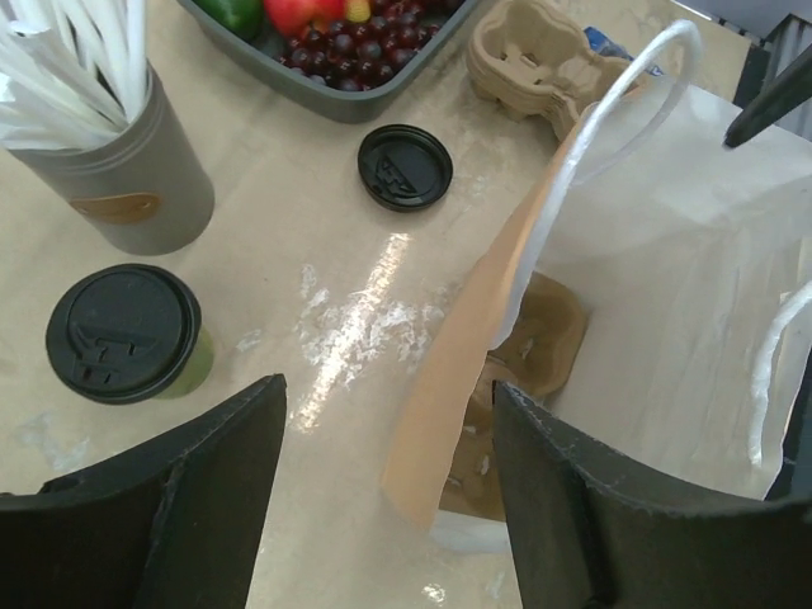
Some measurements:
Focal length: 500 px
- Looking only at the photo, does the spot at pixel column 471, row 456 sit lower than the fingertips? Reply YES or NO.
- YES
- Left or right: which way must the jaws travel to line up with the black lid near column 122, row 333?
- left
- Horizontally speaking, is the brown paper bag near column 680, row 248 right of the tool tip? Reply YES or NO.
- YES
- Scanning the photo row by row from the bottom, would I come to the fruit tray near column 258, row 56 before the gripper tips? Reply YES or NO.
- NO
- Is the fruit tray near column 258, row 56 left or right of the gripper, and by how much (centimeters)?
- left 12.8 cm
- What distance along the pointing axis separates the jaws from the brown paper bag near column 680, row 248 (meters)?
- 0.151 m
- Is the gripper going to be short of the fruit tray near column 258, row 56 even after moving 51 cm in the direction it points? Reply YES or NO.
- NO
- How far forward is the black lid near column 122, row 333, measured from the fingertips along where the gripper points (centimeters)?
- 11.1 cm
